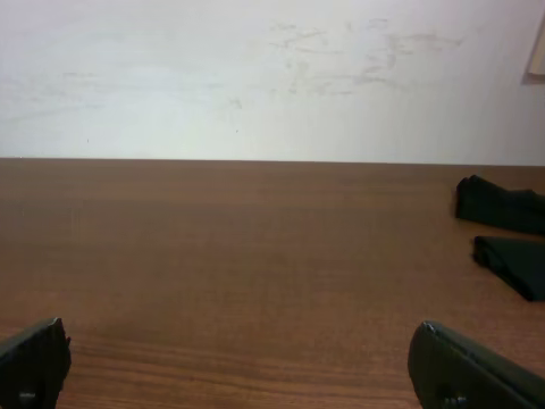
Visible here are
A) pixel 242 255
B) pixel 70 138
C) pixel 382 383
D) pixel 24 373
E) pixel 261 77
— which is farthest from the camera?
pixel 70 138

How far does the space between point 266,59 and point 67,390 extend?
0.482 metres

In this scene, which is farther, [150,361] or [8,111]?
[8,111]

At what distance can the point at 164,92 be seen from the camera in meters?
0.576

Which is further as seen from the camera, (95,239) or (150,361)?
(95,239)

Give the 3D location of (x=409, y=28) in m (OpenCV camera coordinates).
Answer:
(0.190, -0.246, 0.530)

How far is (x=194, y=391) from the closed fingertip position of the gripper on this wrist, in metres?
0.200

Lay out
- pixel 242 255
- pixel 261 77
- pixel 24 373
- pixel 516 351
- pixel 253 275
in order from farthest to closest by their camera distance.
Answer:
pixel 261 77 > pixel 242 255 > pixel 253 275 > pixel 516 351 > pixel 24 373

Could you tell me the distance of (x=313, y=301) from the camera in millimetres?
345

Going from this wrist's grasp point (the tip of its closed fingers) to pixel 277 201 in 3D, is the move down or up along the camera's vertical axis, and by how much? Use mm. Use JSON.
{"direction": "up", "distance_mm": 39}

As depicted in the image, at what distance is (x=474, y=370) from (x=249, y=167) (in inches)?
21.46

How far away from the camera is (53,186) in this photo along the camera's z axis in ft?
1.756

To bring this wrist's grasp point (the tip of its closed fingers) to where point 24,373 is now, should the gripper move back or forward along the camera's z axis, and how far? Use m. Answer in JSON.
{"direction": "back", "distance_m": 0.023}

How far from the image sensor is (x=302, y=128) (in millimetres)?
602

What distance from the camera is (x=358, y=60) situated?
0.552m

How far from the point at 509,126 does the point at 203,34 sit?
485 mm

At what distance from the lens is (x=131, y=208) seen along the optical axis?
0.485m

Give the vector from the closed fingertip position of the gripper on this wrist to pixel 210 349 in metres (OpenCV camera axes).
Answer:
(-0.041, 0.082, 0.199)

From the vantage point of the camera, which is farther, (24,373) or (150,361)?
(150,361)

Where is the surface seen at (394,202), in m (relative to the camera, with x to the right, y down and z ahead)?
(0.162, -0.002, 0.510)

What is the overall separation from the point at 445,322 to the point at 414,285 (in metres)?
0.047

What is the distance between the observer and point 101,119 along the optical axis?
0.600 meters

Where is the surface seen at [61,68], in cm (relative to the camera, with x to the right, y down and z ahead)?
(-33.9, -21.9, 56.0)

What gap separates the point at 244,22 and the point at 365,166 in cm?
29.0

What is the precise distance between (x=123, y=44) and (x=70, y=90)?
12.2 cm

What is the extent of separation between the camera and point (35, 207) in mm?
480

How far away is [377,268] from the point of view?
1.276ft
